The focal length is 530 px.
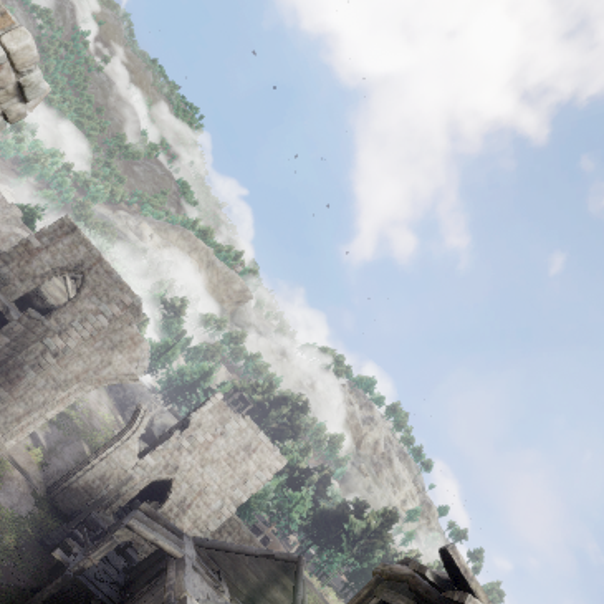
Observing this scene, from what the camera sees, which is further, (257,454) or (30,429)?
(257,454)

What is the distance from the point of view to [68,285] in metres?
42.7

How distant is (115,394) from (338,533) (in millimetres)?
37305

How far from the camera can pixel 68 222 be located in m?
32.4

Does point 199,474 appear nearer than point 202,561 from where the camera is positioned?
No

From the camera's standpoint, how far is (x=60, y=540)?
24.9m

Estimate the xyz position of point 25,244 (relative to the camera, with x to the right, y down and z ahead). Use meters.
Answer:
(-14.61, -2.74, 31.63)

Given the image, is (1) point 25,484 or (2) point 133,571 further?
(1) point 25,484

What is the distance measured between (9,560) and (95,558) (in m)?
4.87

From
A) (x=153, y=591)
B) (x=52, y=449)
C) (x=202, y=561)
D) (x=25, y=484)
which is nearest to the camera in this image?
(x=153, y=591)

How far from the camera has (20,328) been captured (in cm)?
2600

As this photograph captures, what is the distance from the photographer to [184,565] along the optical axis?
18.6m

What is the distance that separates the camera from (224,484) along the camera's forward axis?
31988 mm

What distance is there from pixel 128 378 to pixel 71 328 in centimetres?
392

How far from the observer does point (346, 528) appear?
62366 mm

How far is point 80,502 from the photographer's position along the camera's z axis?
29860 millimetres

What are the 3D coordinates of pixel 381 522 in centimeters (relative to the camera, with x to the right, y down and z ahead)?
(1039, 2882, 6480)

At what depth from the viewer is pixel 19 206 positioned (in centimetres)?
7794

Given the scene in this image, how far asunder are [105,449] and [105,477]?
1.59m

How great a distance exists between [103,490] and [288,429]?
49.3 metres

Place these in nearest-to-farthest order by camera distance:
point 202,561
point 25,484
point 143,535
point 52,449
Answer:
1. point 143,535
2. point 202,561
3. point 25,484
4. point 52,449

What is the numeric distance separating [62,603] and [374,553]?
155 ft

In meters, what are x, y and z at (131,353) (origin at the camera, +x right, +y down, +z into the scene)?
(-9.68, 3.25, 32.18)
